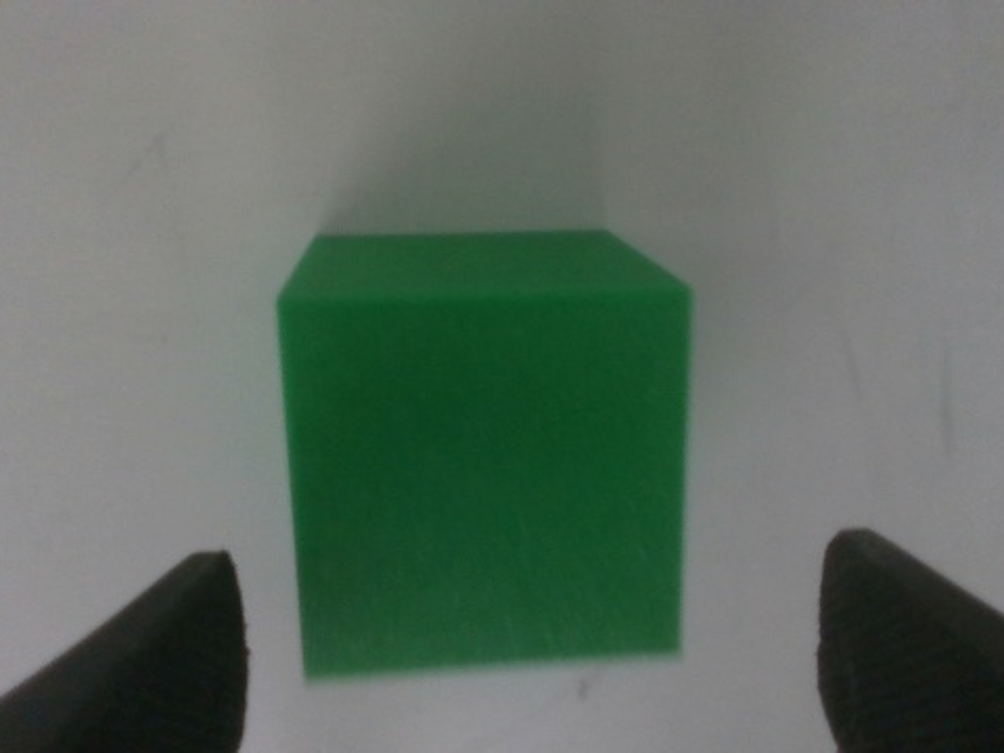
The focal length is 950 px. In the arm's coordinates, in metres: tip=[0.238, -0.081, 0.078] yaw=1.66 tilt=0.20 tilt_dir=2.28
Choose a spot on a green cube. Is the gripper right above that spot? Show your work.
Green cube: at (482, 452)
Going straight down, the gripper lands at: (540, 622)
Error right in the image ≈ -0.006 m
Error up in the image ≈ 0.023 m
Image right, in the arm's axes = (cos(yaw), sin(yaw)) = (cos(1.66), sin(1.66)) = (-0.089, 0.996)
Image up, in the arm's axes = (-sin(yaw), cos(yaw)) = (-0.996, -0.089)
Move = error right × image right + error up × image up = -0.006 × (-0.089, 0.996) + 0.023 × (-0.996, -0.089) = (-0.022, -0.008) m
Goal = tip + move = (0.238, -0.081) + (-0.022, -0.008) = (0.216, -0.089) m
Distance to move = √((-0.022)² + (-0.008)²) = 0.023 m
Lined up (within 0.02 m)? 0.023 ≥ 0.02, so no
